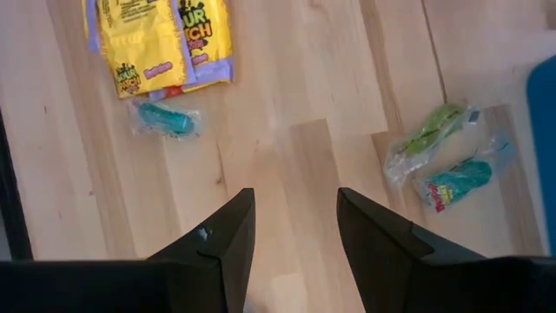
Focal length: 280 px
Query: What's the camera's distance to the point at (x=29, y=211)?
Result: 24.5 cm
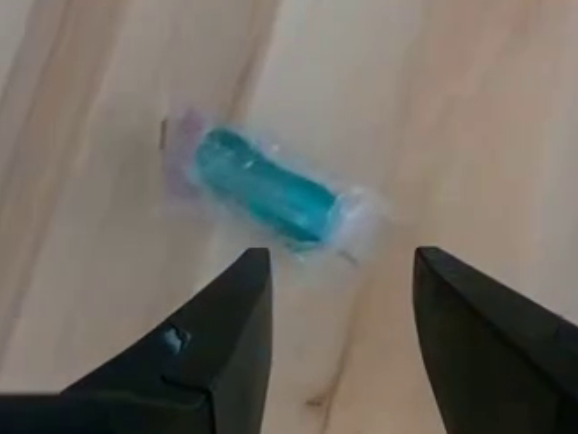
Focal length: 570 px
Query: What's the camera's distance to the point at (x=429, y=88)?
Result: 17.3 cm
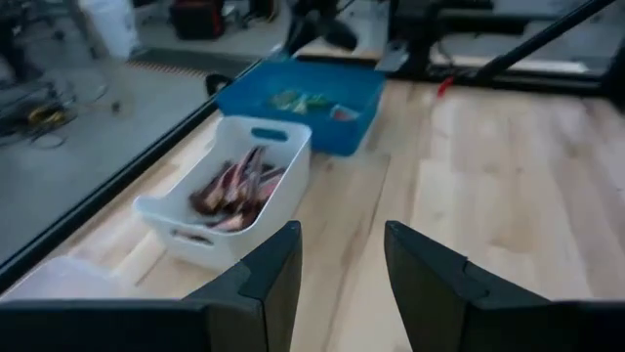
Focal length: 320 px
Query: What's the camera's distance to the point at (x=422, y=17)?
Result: 60.4 cm
